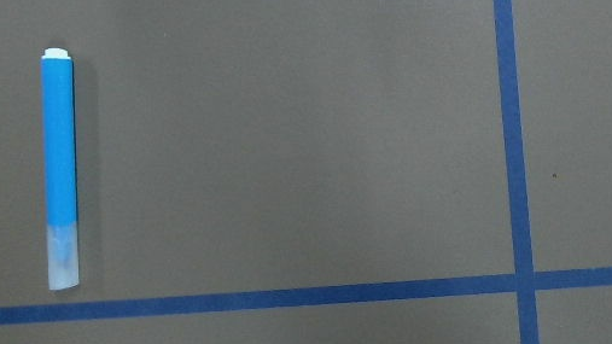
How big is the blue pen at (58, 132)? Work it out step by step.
Actual size ≈ 13.3 cm
Edges: (56, 48), (64, 287)
Size in the image = √((64 - 56)² + (287 - 48)²) = 239 px
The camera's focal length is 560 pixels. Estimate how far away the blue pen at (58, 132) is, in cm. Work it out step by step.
Depth = focal length × actual size / size in the image = 560 × 13.3 / 239 = 31.2 cm
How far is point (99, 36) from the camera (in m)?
0.32
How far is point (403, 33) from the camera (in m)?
0.32
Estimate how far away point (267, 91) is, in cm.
31.7
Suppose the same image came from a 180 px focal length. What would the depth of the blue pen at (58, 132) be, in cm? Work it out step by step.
Depth = focal length × actual size / size in the image = 180 × 13.3 / 239 = 10.0 cm
